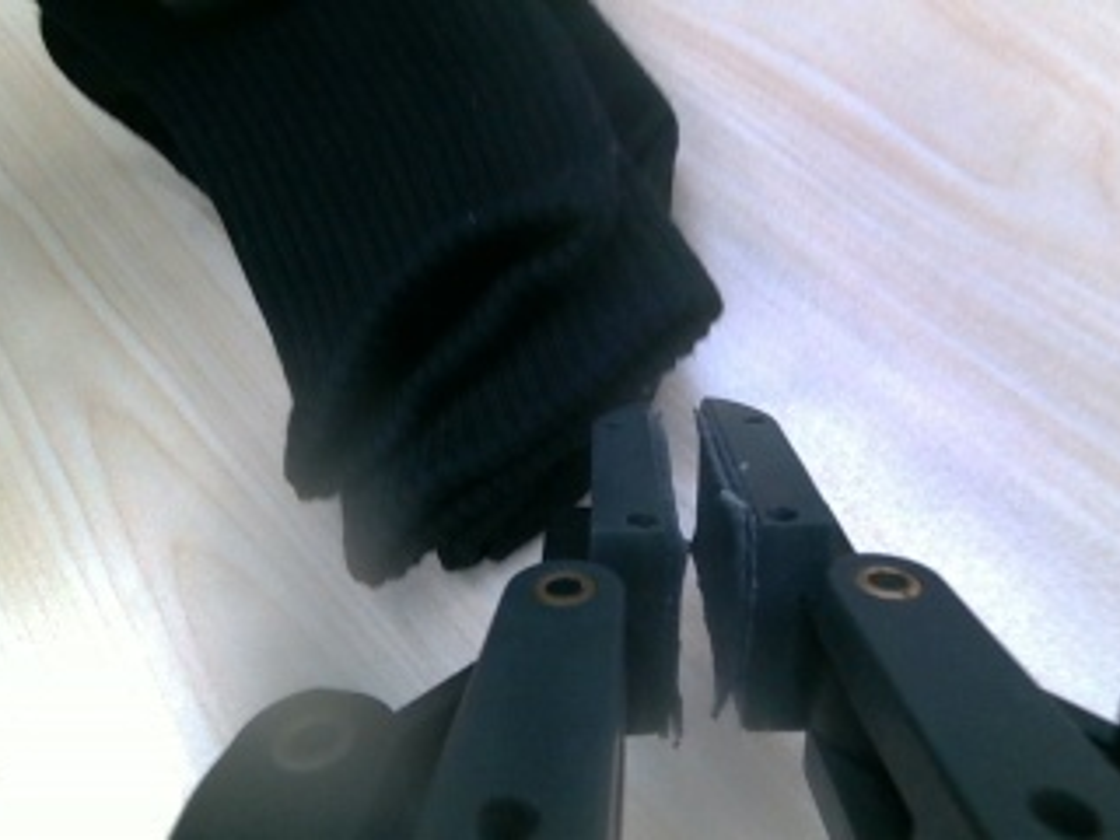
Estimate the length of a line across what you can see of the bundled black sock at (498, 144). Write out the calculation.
True size ≈ 8.1 cm
Opposite edges: (253, 283), (637, 67)
Apparent size = √((637 - 253)² + (283 - 67)²) = 441 px
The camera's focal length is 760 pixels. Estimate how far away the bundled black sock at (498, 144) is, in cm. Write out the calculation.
Distance from the camera = focal length × true size / apparent size = 760 × 8.1 / 441 = 14.0 cm
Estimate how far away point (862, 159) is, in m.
0.15
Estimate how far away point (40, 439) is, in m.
0.16
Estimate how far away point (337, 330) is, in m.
0.13
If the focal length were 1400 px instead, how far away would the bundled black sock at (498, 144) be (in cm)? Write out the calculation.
Distance from the camera = focal length × true size / apparent size = 1400 × 8.1 / 441 = 25.7 cm
